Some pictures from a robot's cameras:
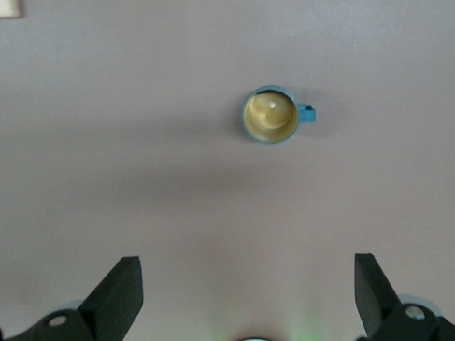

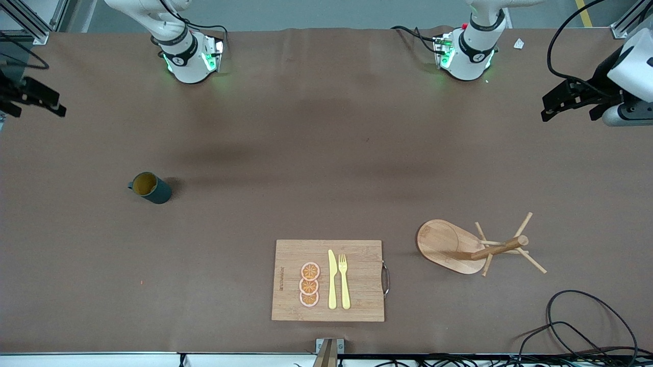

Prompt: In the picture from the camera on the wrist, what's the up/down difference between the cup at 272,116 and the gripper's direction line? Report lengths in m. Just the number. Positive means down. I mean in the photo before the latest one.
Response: -0.03

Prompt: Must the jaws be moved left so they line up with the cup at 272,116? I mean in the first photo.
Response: No

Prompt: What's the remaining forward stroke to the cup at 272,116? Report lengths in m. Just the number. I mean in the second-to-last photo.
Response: 0.45

